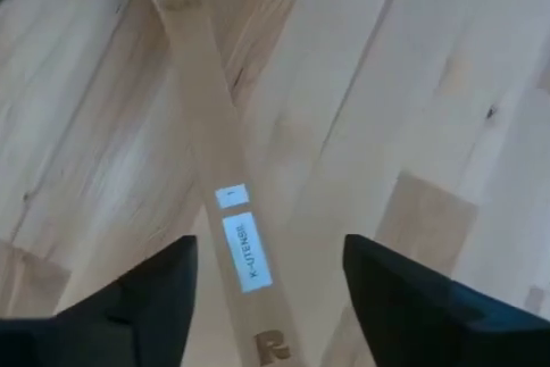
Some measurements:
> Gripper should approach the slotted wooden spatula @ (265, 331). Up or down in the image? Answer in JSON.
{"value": "down"}
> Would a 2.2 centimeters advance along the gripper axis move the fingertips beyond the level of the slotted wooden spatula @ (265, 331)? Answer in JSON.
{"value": false}
